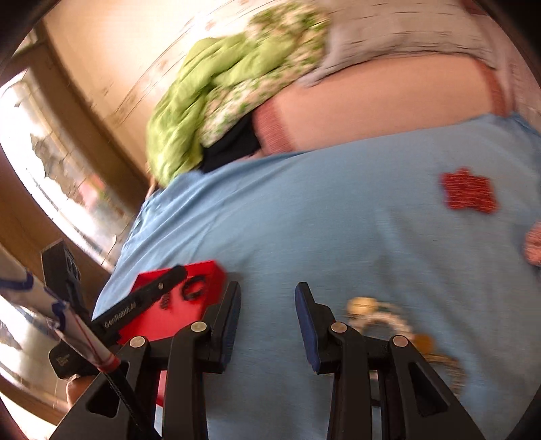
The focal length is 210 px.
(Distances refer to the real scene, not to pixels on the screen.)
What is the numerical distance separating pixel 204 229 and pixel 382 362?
444mm

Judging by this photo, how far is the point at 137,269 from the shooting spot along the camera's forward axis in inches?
18.47

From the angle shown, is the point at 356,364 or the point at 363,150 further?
the point at 363,150

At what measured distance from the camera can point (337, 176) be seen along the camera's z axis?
0.374m

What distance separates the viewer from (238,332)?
250 mm

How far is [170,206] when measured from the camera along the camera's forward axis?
580mm

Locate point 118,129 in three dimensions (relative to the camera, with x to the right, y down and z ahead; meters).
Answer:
(-0.898, -0.630, 0.896)

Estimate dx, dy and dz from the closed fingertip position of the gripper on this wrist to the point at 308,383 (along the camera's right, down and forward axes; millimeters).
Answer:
(41, 116, 39)

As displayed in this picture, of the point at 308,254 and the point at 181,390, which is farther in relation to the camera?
the point at 308,254

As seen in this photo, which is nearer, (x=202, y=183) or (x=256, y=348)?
(x=256, y=348)

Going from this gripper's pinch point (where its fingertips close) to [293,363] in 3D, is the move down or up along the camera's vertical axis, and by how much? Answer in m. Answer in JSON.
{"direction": "down", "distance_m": 0.104}

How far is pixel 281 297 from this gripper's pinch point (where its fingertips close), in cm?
14.0

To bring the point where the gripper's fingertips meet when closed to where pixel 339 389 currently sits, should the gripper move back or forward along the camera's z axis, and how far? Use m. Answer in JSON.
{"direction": "back", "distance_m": 0.081}

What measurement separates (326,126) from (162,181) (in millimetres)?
630

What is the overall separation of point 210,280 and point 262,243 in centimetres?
10.6

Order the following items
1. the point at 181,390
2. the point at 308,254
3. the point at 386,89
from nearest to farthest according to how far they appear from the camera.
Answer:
the point at 181,390 < the point at 308,254 < the point at 386,89

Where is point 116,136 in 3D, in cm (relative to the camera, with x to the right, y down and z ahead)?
(-89.7, -57.6, 89.2)

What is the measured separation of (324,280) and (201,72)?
65.0cm

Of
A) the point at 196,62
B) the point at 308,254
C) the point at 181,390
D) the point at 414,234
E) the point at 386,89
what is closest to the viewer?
the point at 181,390

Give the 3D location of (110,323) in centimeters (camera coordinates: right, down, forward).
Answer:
(-12.1, 7.0, 11.5)

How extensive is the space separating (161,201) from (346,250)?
26.34 inches

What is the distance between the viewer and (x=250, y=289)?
11.48 inches

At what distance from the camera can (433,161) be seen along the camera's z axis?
10.70 inches

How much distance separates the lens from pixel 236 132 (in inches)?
23.36

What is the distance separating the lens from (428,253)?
0.193 m

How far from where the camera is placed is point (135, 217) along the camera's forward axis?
3.411ft

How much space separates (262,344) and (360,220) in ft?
0.708
